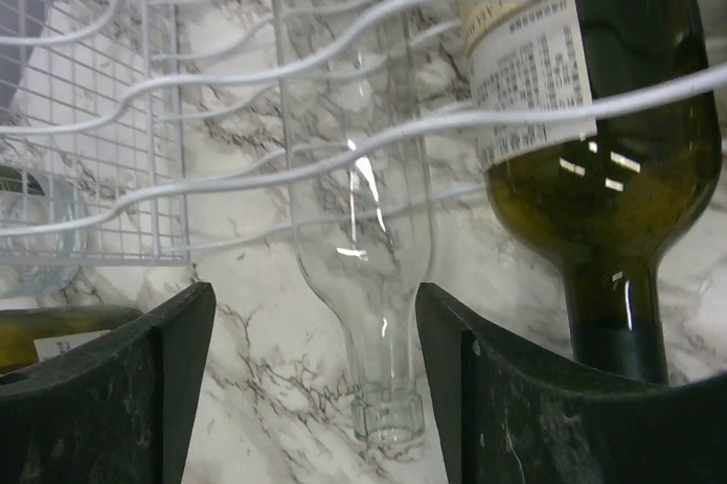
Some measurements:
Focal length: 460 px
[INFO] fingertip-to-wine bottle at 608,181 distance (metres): 0.098
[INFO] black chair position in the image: Not in frame.
